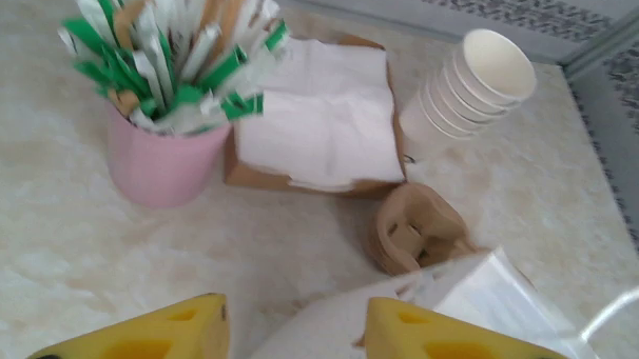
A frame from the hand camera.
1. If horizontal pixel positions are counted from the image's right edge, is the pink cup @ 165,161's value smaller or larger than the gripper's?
larger
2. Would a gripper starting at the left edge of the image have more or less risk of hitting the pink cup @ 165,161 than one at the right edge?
more
